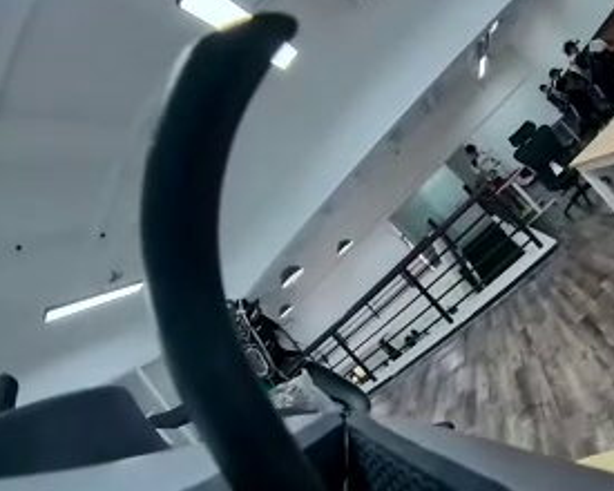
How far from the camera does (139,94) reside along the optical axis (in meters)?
3.138

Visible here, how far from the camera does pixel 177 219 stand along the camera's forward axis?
0.066m

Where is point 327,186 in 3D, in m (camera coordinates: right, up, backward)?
(0.247, 0.749, -4.203)

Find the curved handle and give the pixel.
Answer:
(184, 246)

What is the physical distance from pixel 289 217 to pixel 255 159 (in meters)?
0.931

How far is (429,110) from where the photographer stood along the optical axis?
4913 mm

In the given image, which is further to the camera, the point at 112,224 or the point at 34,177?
the point at 112,224

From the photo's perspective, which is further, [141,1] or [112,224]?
[112,224]

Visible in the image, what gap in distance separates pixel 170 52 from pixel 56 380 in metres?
4.236

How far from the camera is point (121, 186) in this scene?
154.36 inches

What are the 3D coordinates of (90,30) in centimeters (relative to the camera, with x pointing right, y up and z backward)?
(-180.3, 175.3, -227.7)

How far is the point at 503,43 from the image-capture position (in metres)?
4.323

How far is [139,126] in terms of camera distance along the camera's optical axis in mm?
3456

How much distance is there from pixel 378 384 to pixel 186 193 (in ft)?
14.700

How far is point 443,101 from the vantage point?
4825 mm

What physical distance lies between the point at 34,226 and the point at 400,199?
16.652ft

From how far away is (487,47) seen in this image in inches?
175.23
